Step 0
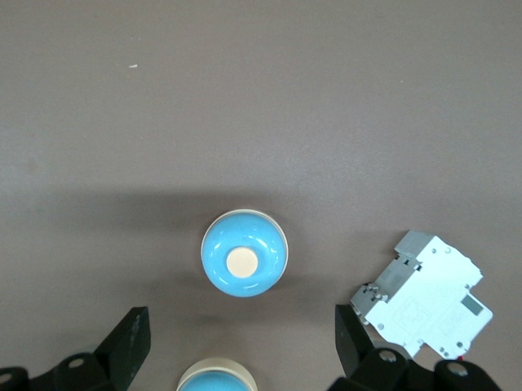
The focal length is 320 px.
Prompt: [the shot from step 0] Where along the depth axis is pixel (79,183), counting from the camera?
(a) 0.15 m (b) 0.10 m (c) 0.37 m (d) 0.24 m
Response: (d) 0.24 m

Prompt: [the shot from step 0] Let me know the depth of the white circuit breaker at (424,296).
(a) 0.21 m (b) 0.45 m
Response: (a) 0.21 m

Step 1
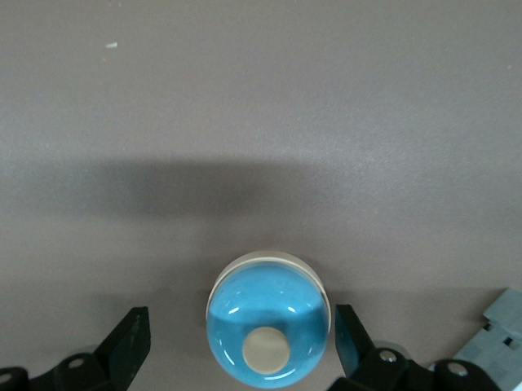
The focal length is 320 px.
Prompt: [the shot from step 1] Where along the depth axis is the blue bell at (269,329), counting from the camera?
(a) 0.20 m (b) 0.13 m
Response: (b) 0.13 m

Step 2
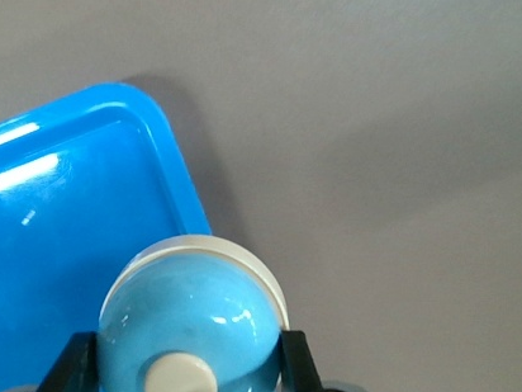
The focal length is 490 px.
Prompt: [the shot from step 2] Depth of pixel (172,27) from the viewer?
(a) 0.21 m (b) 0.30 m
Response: (b) 0.30 m

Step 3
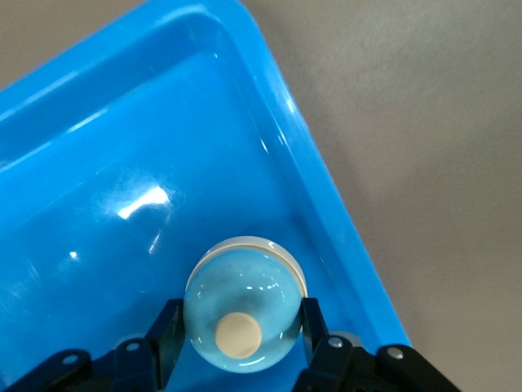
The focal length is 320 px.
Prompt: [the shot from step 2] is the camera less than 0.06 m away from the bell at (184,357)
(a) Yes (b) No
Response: (b) No

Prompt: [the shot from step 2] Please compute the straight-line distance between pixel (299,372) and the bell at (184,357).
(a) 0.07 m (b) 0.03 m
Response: (b) 0.03 m

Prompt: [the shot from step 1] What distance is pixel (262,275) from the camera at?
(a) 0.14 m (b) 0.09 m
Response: (a) 0.14 m

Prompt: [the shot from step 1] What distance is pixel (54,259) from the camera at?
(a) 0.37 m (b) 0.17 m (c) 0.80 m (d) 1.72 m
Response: (b) 0.17 m

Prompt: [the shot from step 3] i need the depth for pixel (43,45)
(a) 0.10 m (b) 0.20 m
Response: (b) 0.20 m

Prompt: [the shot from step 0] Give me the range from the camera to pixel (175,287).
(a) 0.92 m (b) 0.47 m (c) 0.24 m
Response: (c) 0.24 m

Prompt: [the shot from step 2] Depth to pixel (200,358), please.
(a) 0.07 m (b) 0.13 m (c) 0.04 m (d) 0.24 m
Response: (b) 0.13 m

